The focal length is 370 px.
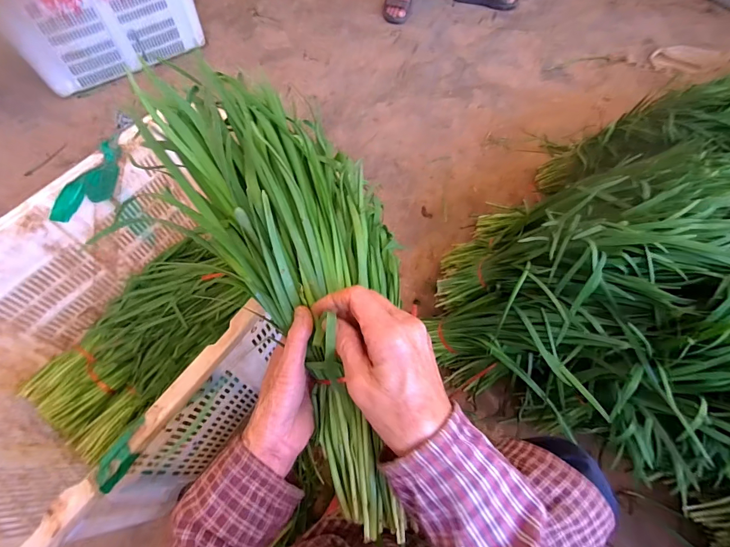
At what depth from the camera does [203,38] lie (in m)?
1.408

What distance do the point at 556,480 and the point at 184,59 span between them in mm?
1697

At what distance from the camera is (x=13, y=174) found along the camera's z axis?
1.083 meters

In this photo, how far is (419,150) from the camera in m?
1.141

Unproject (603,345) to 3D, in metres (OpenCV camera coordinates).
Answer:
(0.348, 0.105, 0.558)

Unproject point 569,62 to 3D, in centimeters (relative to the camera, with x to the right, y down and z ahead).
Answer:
(72.5, -74.9, 132.2)

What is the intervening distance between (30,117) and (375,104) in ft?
3.989

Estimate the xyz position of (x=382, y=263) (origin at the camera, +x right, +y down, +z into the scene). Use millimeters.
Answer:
(18, -10, 379)

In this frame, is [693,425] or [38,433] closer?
[693,425]

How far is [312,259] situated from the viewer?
330mm

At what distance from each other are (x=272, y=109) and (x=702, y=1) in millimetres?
2043

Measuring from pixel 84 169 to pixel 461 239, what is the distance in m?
0.829

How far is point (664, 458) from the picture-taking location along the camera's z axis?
0.565 m

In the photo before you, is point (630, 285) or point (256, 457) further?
point (630, 285)

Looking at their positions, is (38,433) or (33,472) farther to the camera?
(38,433)

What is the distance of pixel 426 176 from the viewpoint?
3.582 feet

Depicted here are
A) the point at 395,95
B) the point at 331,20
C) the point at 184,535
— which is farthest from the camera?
the point at 331,20

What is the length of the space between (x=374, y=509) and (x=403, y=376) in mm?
150

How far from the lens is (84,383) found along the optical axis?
0.703m

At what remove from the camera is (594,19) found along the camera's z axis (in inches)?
56.09

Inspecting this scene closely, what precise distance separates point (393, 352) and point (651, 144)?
32.44 inches

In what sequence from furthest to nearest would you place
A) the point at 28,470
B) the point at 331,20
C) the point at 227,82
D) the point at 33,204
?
the point at 331,20
the point at 33,204
the point at 28,470
the point at 227,82

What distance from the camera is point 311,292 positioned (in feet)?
1.081
